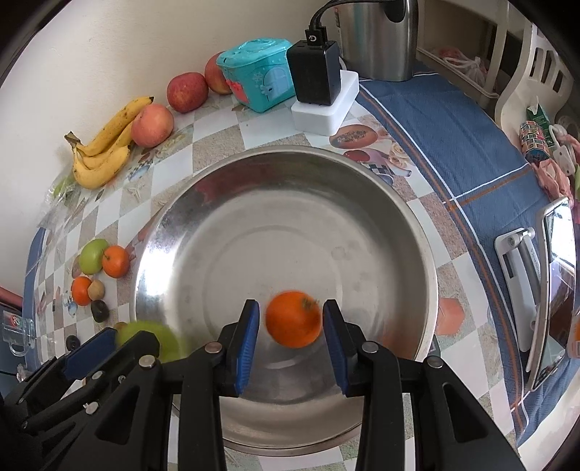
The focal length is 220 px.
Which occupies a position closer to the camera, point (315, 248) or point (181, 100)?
point (315, 248)

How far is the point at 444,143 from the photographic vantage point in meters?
0.182

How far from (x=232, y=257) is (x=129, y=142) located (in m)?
0.319

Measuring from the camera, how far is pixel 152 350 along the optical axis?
102 millimetres

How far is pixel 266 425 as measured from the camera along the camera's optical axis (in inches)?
4.77

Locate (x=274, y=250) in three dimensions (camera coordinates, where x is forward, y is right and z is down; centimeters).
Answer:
(18.0, -1.2, 0.1)

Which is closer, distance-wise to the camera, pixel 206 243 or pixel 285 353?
pixel 285 353

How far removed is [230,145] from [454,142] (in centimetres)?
26.5

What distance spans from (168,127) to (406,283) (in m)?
0.358

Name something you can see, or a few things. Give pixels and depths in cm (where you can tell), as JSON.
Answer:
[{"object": "bowl", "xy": [405, 225], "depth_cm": 13.2}, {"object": "phone stand", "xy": [522, 272]}, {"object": "blurred orange", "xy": [293, 319], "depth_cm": 11.5}]

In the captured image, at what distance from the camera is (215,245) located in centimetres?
19.2

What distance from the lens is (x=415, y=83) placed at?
22.9 cm

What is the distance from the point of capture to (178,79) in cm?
24.9

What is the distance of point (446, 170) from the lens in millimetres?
171

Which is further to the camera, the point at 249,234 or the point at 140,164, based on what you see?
the point at 140,164

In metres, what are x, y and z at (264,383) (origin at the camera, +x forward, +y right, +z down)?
(0.144, -0.018, 0.100)

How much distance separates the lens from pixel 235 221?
0.639 ft

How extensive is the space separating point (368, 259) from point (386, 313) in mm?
42
